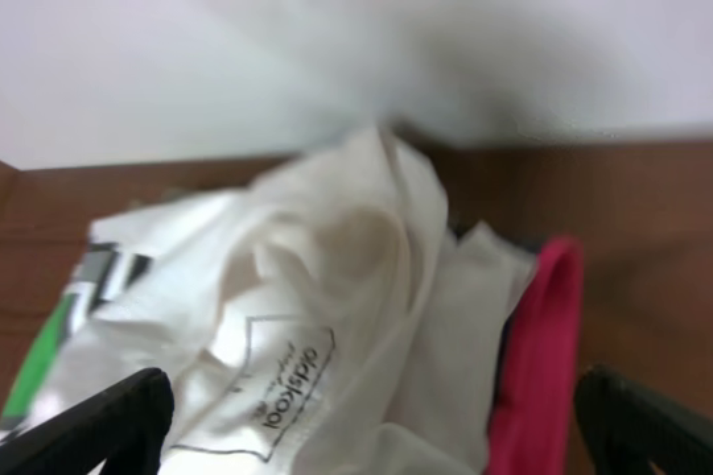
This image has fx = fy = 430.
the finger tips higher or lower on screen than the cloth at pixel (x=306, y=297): lower
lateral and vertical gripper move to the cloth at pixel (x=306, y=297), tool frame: left by 1 inch; down by 1 inch
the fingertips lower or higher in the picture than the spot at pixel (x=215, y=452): higher
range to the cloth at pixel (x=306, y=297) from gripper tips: 3 inches
